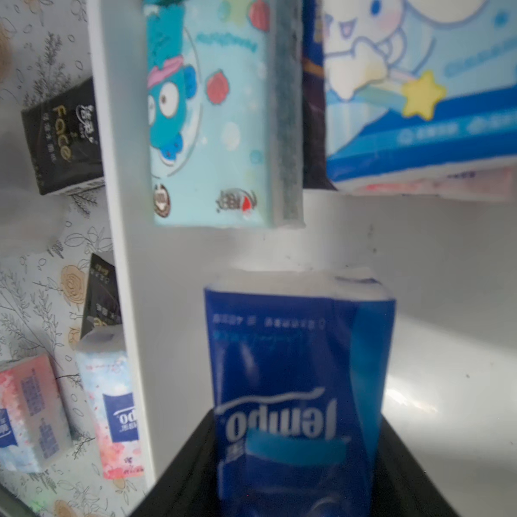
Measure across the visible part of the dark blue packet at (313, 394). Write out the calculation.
True size ≈ 4.1 cm
Opposite edges: (213, 394), (383, 394)
Size in pixels = 383 − 213 = 170 px
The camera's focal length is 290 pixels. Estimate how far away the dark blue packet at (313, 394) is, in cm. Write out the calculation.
Depth = focal length × true size / size in pixels = 290 × 4.1 / 170 = 7.0 cm
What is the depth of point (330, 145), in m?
0.074
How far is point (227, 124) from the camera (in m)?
0.082
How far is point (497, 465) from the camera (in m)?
0.127
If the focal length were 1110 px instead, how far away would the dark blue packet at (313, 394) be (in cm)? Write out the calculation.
Depth = focal length × true size / size in pixels = 1110 × 4.1 / 170 = 26.8 cm
